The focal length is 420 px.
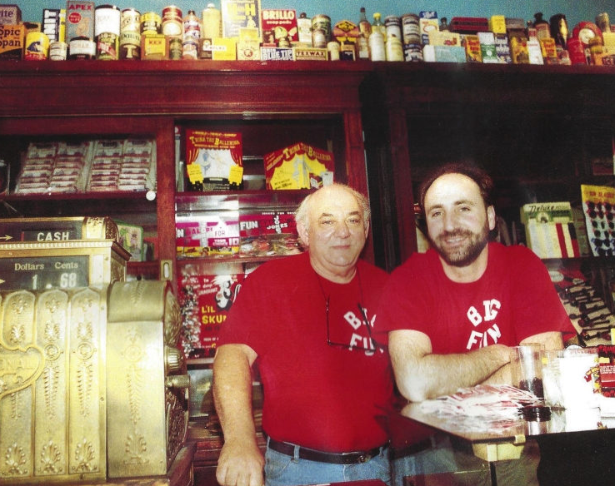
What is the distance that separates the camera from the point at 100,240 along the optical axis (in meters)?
0.77

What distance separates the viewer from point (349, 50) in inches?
84.3

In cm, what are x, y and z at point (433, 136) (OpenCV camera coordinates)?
(67, -57, 226)

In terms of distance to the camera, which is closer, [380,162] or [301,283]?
[301,283]

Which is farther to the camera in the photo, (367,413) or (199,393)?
(199,393)

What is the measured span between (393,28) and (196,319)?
1794 mm

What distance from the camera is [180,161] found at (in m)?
2.21

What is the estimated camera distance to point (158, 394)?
2.20 feet

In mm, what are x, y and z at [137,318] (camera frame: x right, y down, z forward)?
(-281, 125, 686)

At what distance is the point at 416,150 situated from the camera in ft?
7.49

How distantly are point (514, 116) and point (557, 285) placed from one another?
92cm

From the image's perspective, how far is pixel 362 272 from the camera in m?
1.66

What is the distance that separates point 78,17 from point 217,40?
677 millimetres

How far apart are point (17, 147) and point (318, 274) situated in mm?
1645

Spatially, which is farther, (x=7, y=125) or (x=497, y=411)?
(x=7, y=125)

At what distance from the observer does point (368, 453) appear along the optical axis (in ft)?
4.36

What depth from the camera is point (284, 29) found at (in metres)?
2.12

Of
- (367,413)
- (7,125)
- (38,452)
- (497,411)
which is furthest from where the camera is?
(7,125)

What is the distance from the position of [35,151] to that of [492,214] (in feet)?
7.32

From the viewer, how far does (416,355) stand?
4.24ft

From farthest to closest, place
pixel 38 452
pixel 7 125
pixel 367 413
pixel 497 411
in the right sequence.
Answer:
pixel 7 125, pixel 367 413, pixel 497 411, pixel 38 452

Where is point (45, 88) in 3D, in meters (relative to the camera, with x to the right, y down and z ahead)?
(-1.21, -0.71, 1.92)

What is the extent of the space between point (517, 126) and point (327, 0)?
1.20m
